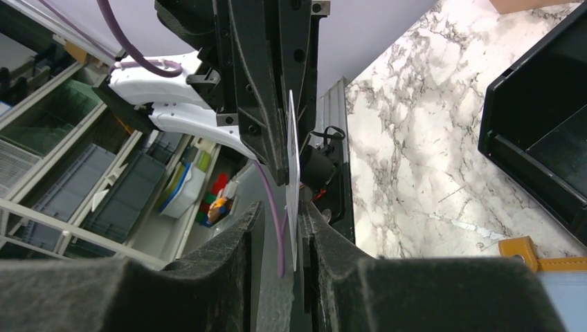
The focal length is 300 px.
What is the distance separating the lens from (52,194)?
5.755 feet

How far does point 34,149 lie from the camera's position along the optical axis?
1898 millimetres

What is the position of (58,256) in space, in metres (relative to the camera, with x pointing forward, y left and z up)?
(1.812, 1.451, -0.540)

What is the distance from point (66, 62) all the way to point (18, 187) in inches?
47.22

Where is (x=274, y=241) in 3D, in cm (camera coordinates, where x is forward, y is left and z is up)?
(56.6, 4.0, -13.9)

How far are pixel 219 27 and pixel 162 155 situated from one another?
2290 mm

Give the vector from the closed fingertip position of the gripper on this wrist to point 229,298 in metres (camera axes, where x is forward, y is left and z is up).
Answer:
(-0.088, 0.007, -0.008)

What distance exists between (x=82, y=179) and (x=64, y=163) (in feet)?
0.514

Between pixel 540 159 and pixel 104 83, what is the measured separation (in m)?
0.540

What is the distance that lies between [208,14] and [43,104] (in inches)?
98.51

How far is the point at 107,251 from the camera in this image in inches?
70.53

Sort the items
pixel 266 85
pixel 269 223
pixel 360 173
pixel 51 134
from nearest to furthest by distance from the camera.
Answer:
pixel 266 85, pixel 360 173, pixel 269 223, pixel 51 134

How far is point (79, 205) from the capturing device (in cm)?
179.5

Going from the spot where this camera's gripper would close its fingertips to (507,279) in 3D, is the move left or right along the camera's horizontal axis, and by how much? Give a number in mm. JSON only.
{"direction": "right", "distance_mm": 30}

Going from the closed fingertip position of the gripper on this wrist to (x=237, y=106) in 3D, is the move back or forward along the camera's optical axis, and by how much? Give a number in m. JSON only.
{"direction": "forward", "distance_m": 0.067}

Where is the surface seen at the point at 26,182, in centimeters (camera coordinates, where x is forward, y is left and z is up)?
(169.6, 154.0, -8.1)

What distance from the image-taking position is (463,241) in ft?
0.918

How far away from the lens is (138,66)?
1.363 feet

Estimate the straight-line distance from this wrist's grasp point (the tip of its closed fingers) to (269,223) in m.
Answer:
0.485

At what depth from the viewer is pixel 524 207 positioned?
0.826 feet

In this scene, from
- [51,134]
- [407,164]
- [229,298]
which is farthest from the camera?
[51,134]

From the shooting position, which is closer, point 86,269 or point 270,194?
point 86,269

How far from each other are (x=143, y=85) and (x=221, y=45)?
26.8 cm

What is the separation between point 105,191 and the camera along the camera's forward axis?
187.3cm

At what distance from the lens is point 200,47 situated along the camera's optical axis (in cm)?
28.6

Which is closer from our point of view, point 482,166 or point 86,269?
point 86,269

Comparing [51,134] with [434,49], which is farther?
[51,134]
